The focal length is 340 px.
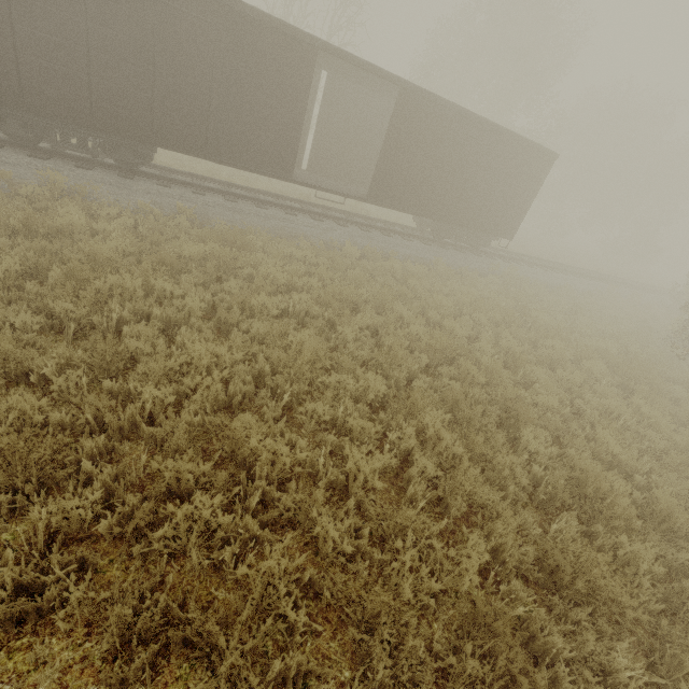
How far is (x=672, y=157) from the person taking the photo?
31922 millimetres

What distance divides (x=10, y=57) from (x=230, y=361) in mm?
9200

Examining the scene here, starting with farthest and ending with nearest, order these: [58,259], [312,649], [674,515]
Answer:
1. [58,259]
2. [674,515]
3. [312,649]

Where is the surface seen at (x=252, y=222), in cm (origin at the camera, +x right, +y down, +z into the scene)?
(-288, -382, 1078)

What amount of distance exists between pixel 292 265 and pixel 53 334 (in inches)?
195

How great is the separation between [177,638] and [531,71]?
1338 inches

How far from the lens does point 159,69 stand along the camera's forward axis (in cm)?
859

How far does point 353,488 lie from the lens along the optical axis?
4.00 metres

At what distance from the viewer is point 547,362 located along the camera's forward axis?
871 cm

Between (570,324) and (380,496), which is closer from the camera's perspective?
(380,496)

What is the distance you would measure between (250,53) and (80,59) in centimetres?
394

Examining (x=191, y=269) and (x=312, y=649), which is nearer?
(x=312, y=649)

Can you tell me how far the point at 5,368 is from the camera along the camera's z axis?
3918 mm

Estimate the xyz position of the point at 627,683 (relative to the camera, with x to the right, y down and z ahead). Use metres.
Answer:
(2.52, 3.02, 3.07)

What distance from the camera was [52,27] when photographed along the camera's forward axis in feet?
24.9

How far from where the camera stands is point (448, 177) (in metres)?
13.0

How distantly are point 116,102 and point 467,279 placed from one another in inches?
457

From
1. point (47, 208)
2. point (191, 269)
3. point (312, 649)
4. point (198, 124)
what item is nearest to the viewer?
point (312, 649)

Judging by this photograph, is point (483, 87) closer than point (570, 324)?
No

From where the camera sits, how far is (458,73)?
87.0ft

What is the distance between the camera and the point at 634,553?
13.5 feet
